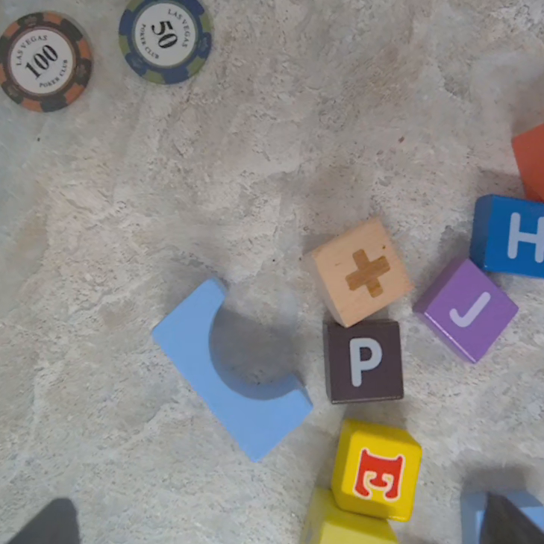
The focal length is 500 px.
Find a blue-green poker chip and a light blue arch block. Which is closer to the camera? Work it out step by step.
Blue-green poker chip: at (167, 30), depth ≈ 21.4 cm
Light blue arch block: at (262, 413), depth ≈ 18.1 cm
Compare the depths: 18.1 < 21.4
Answer: light blue arch block
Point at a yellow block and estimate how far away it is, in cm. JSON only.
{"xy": [346, 543], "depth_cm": 18.0}
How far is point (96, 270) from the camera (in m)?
0.209
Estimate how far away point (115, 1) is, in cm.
21.7
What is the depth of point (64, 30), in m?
0.212
